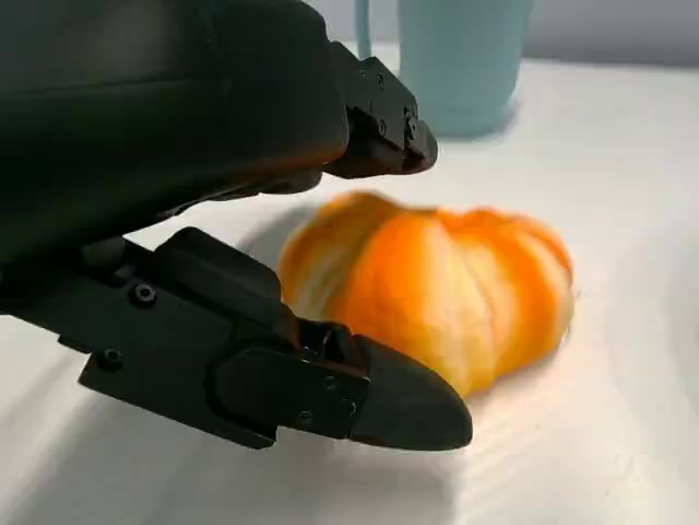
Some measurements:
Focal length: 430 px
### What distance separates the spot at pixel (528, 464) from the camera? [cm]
About 13.1 cm.

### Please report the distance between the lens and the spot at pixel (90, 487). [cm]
Its depth is about 13.8 cm.

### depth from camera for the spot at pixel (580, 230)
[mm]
Estimated at 210 mm.

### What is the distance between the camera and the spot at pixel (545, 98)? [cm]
That's 32.5 cm.

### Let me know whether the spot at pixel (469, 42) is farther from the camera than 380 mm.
no

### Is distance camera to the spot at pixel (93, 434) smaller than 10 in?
yes

